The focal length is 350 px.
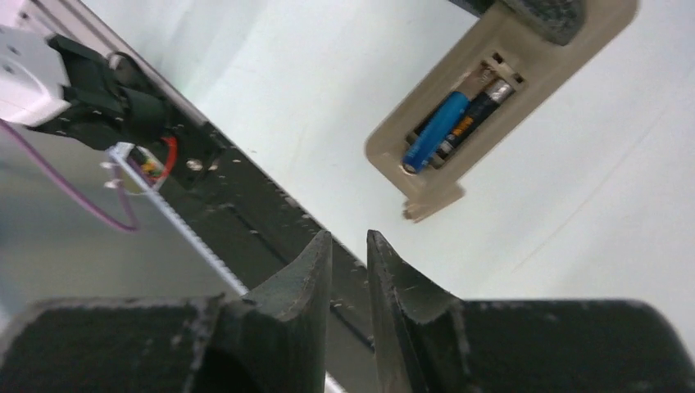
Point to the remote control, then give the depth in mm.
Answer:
[524,57], 153 mm

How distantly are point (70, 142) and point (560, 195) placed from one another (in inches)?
24.67

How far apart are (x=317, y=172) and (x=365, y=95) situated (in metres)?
0.096

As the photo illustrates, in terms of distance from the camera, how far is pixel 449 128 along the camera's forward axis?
159 mm

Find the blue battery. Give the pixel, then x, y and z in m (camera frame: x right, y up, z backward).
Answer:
(434, 131), at (0.039, 0.031, -0.162)

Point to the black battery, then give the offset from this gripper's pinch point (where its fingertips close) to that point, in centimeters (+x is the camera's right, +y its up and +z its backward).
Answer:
(473, 117), offset (5.8, 5.5, -1.6)

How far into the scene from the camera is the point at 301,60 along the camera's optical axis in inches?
15.33

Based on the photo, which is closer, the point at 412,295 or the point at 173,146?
the point at 412,295

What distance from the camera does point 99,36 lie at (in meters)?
0.481

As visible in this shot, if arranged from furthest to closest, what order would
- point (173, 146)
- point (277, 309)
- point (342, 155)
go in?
point (173, 146) > point (342, 155) > point (277, 309)

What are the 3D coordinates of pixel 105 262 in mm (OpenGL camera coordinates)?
(-342, -90, -487)

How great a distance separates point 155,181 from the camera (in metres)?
0.455

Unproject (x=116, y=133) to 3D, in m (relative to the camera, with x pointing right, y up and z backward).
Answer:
(-0.237, 0.066, -0.355)

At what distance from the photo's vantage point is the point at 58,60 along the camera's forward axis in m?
0.298

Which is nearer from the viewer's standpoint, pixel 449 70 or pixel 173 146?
pixel 449 70

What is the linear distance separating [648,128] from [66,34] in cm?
71.2

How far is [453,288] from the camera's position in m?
0.346

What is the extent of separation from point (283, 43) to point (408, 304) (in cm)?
38.7

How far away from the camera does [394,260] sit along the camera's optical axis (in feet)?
0.349

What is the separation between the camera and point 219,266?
0.428m
